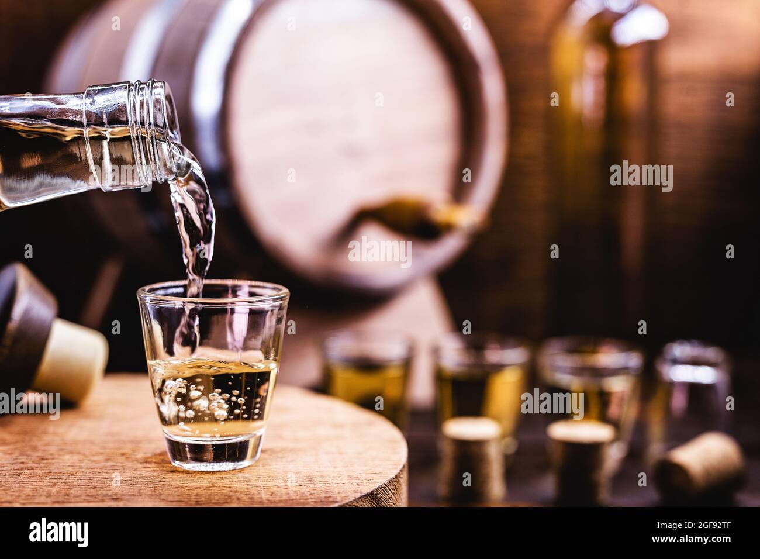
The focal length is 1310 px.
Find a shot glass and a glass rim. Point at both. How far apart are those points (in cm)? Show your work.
Shot glass: at (213, 366), depth ≈ 39.6 cm
Glass rim: at (213, 302), depth ≈ 39.4 cm
Gap across the image ≈ 2.0 cm
Depth gap = 39.6 - 39.4 = 0.2 cm
Straight-line distance = sqrt(gap across the image^2 + depth gap^2) = sqrt(2.0^2 + 0.2^2) = 2.0 cm
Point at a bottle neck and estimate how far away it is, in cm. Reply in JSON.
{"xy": [133, 128], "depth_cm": 41.0}
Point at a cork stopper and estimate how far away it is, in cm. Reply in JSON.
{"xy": [701, 468], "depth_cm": 53.5}
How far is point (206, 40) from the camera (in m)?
0.53
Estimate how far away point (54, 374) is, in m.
0.47
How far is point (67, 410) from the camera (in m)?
0.47
